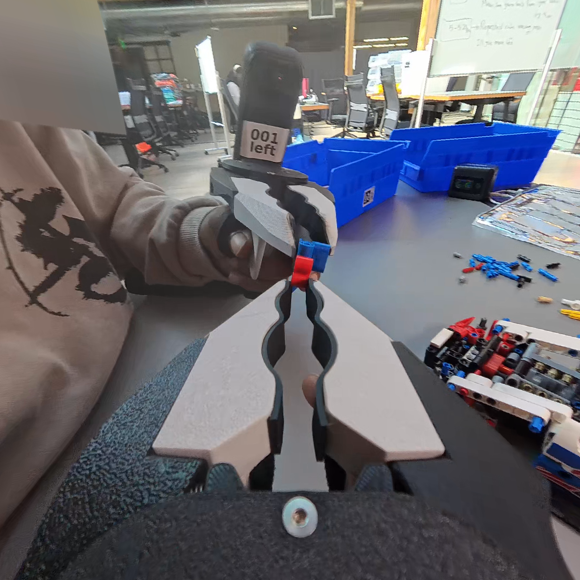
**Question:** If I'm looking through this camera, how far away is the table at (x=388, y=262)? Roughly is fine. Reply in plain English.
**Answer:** The table at (x=388, y=262) is at a depth of 0.41 meters.

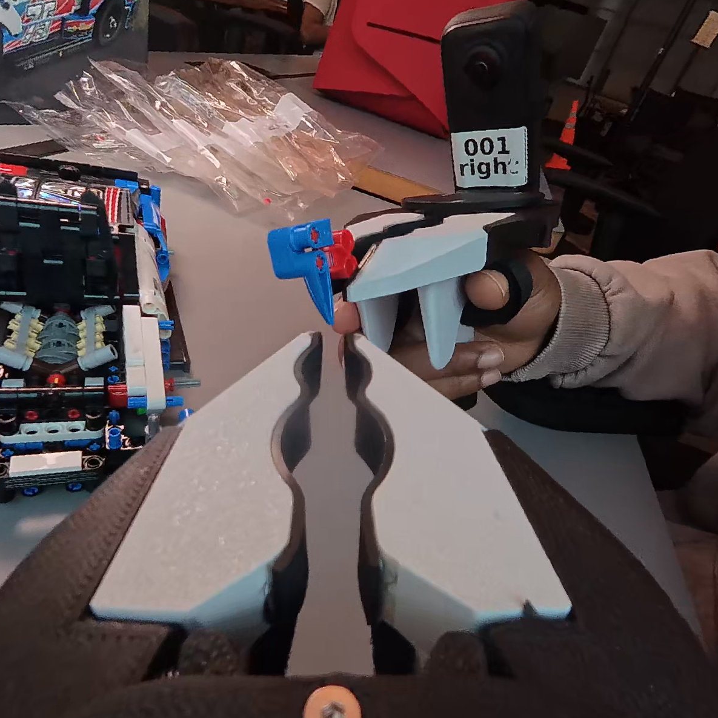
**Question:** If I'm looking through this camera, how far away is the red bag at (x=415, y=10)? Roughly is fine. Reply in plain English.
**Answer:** The red bag at (x=415, y=10) is at a depth of 0.88 meters.

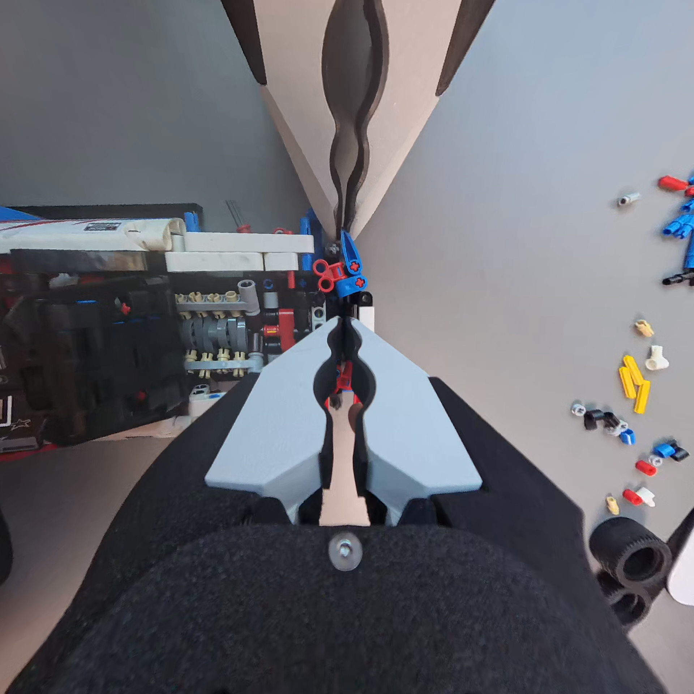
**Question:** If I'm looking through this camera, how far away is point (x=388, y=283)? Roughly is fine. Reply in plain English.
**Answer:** Point (x=388, y=283) is at a depth of 0.17 meters.

